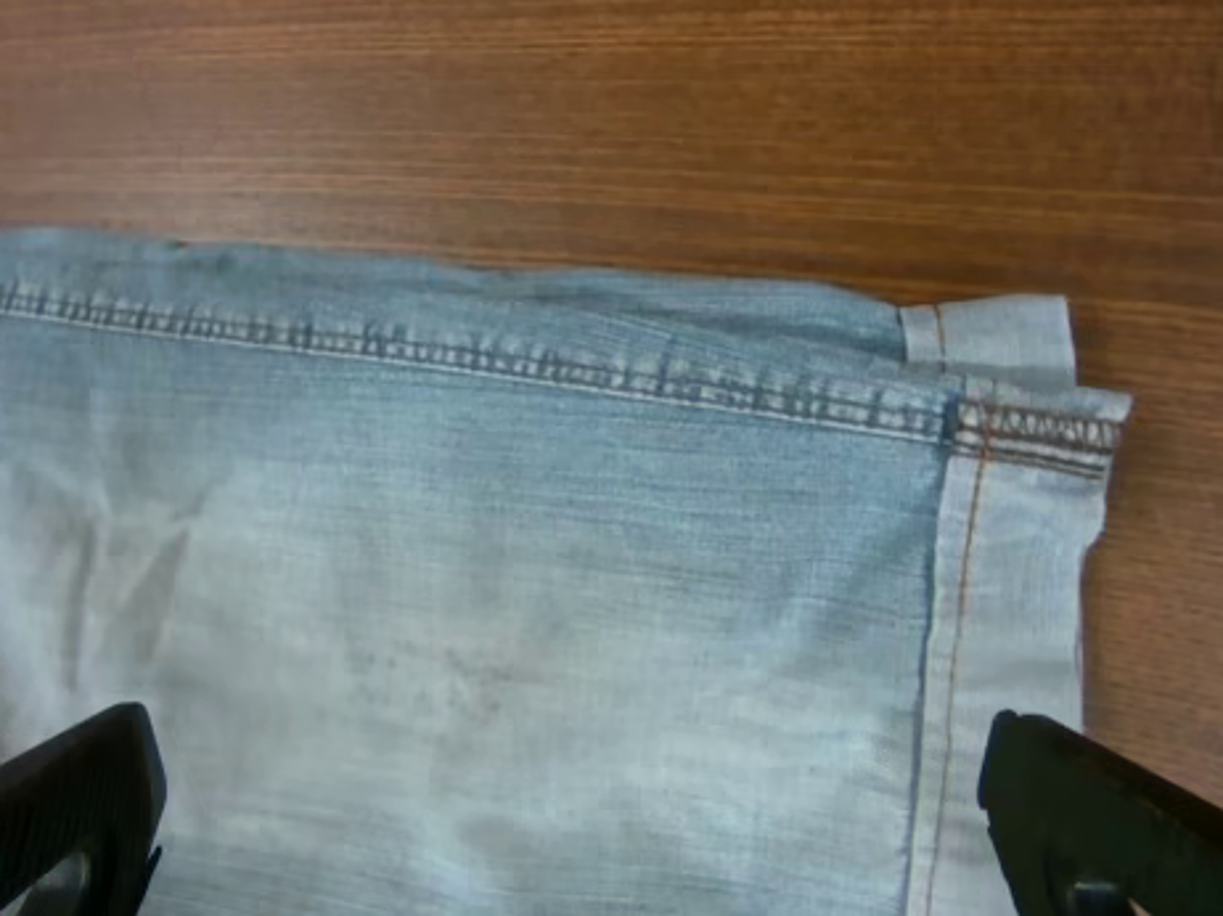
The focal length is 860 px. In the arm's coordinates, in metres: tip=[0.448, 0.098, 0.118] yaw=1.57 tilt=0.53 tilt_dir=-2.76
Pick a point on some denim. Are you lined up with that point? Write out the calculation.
Denim: at (559, 562)
Spot straight below the gripper: (697, 606)
Offset right in the image ≈ -0.036 m
Offset up in the image ≈ 0.010 m
Image right, in the arm's axes = (cos(yaw), sin(yaw)) = (cos(1.57), sin(1.57)) = (0.001, 1.000)
Image up, in the arm's axes = (-sin(yaw), cos(yaw)) = (-1.000, 0.001)
Move = offset right × image right + offset up × image up = -0.036 × (0.001, 1.000) + 0.010 × (-1.000, 0.001) = (-0.010, -0.036) m
Goal = tip + move = (0.448, 0.098) + (-0.010, -0.036) = (0.438, 0.062) m
Length of the move = √((-0.010)² + (-0.036)²) = 0.037 m
Lined up (within 0.02 m)? 0.037 ≥ 0.02, so no
